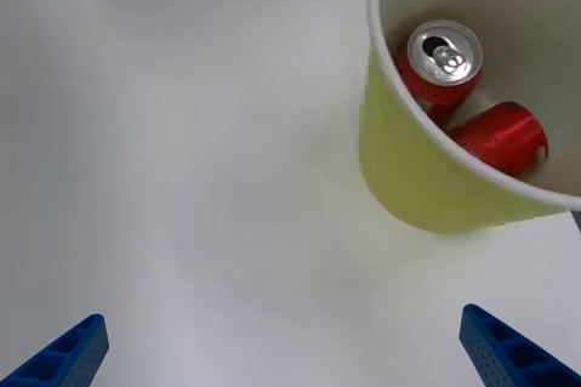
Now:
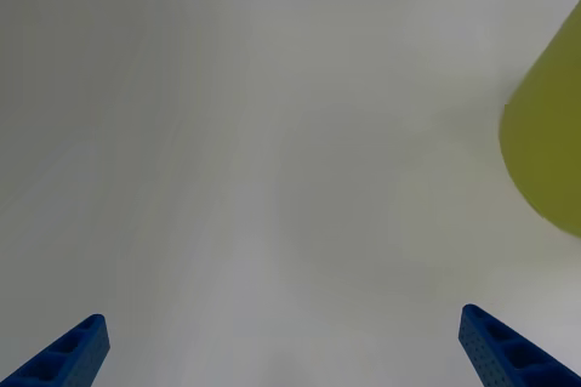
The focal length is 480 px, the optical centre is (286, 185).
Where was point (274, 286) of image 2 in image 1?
[186, 322]
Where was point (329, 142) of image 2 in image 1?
[214, 191]
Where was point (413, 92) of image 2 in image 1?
[280, 132]
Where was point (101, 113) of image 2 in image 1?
[21, 207]
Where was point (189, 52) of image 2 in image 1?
[85, 136]
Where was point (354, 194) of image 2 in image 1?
[241, 232]
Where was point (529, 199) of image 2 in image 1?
[385, 208]
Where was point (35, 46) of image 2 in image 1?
out of view
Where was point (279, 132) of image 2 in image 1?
[172, 192]
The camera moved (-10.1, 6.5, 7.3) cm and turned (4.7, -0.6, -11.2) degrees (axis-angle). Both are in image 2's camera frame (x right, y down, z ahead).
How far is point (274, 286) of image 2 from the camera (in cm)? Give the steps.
Match in image 1: (186, 322)
Lens distortion: small
Corrected for the turn = (186, 322) rotated by (-4.7, 0.6, 11.2) degrees = (160, 343)
Shift in x = 160 − 274 = -114 px
Pixels from centre = 160 − 286 = -126 px
Depth = (focal length × move right − pixels from centre × move ahead) / shift = (480 × (-10.1) − (-126) × 7.3) / (-114) = (-4848 − (-919.8)) / (-114) = -3928.2 / (-114) = 34.5 cm
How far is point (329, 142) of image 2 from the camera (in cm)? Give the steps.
Match in image 1: (214, 191)
Lens distortion: small
Corrected for the turn = (214, 191) rotated by (-4.7, 0.6, 11.2) degrees = (215, 217)
Shift in x = 215 − 329 = -114 px
Pixels from centre = 215 − 286 = -71 px
Depth = (focal length × move right − pixels from centre × move ahead) / shift = (480 × (-10.1) − (-71) × 7.3) / (-114) = (-4848 − (-518.3)) / (-114) = -4329.7 / (-114) = 38.0 cm
